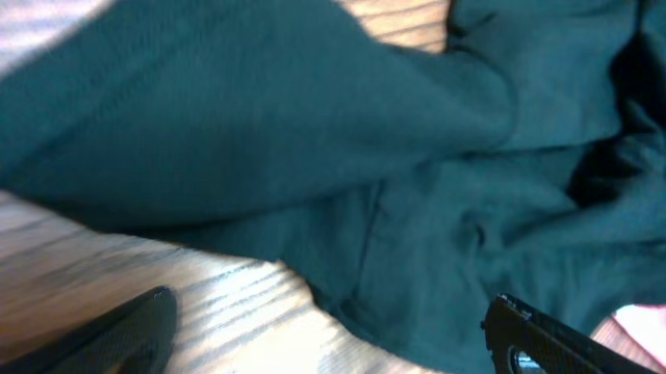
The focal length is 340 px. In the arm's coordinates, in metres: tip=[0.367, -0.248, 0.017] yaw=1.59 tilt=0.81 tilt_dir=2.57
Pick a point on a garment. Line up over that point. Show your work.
Garment: pixel (442, 178)
Where the gripper would land: (291, 296)
Error right in the picture: about 0.072 m
Error up in the picture: about 0.050 m
Picture right, in the arm's axes = (cos(yaw), sin(yaw)) = (cos(1.59), sin(1.59)) = (-0.019, 1.000)
Picture up, in the arm's axes = (-sin(yaw), cos(yaw)) = (-1.000, -0.019)
Move = error right * picture right + error up * picture up = 0.072 * (-0.019, 1.000) + 0.050 * (-1.000, -0.019) = (-0.051, 0.071) m
New position = tip + move = (0.367, -0.248) + (-0.051, 0.071) = (0.316, -0.177) m
Length of the move = sqrt((-0.051)^2 + 0.071^2) = 0.087 m
Already lined up (within 0.02 m)? 0.087 >= 0.02, so no
